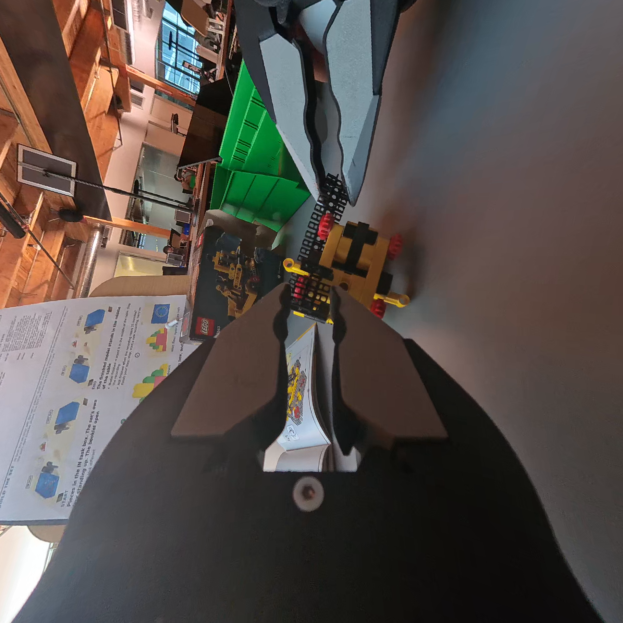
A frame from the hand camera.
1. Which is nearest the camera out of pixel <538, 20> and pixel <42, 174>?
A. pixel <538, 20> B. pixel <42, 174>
A
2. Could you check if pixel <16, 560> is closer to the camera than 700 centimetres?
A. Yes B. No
A
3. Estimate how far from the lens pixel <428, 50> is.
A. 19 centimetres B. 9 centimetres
A
